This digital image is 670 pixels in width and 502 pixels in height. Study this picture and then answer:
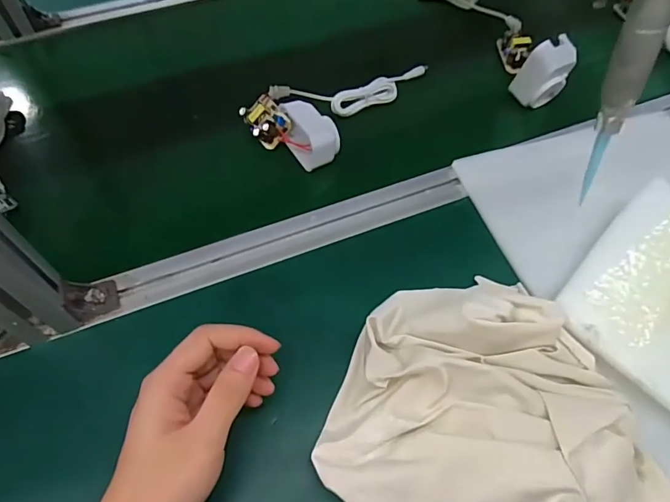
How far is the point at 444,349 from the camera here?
12.75 inches

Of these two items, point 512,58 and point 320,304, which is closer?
point 320,304

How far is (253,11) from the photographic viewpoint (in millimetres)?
687

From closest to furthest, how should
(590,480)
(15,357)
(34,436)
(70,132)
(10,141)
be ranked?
(590,480)
(15,357)
(34,436)
(10,141)
(70,132)

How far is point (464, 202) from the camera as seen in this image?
0.430 m

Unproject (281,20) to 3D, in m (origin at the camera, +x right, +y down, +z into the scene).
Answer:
(-0.083, -0.357, 0.696)

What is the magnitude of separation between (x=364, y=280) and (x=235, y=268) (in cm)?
11.7

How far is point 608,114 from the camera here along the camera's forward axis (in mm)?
328

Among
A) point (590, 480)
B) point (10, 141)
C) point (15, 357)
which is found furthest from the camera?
point (10, 141)

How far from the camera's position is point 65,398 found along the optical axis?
39.1cm

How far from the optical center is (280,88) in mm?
484

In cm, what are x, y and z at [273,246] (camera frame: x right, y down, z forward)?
(-5.5, -0.4, 40.5)

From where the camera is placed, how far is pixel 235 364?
0.270 m

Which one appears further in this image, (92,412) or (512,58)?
(512,58)

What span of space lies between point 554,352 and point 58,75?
2.377 ft

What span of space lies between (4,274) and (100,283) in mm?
91

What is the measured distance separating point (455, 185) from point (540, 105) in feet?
0.538

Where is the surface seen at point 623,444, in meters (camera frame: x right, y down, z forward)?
(0.180, 0.121, 0.290)

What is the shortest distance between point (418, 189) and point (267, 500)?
29.4 cm

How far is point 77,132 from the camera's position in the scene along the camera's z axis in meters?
0.683

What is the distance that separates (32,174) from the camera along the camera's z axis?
1.752ft

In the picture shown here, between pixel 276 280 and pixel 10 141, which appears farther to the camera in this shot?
pixel 10 141
